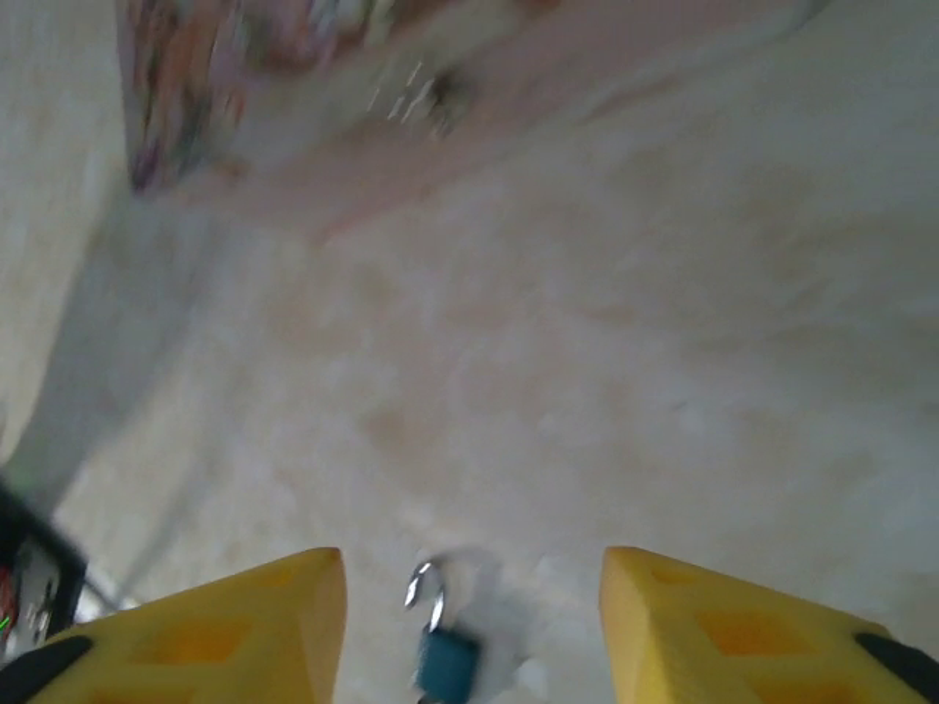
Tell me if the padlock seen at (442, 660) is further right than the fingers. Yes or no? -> no
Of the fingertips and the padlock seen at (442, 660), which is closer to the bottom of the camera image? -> the padlock seen at (442, 660)
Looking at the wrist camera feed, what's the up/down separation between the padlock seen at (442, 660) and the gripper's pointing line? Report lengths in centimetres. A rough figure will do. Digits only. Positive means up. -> -14
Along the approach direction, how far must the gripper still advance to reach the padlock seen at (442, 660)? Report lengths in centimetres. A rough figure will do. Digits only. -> 9
